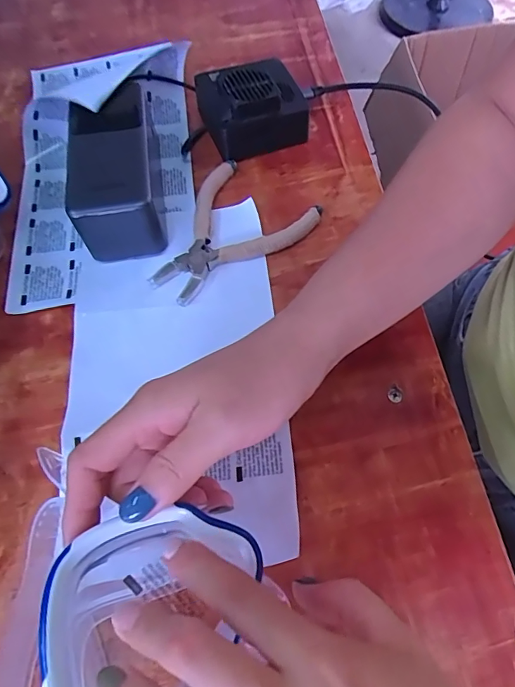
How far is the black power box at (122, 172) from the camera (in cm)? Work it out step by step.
Edge pixels: (124, 81), (142, 257)
Real span ≈ 13.0 cm
Span in the image = √((142 − 124)² + (257 − 81)²) = 177 px
Focal length ≈ 470 px
Depth = focal length × real span ÷ span in the image = 470 × 13.0 ÷ 177 = 34.5 cm
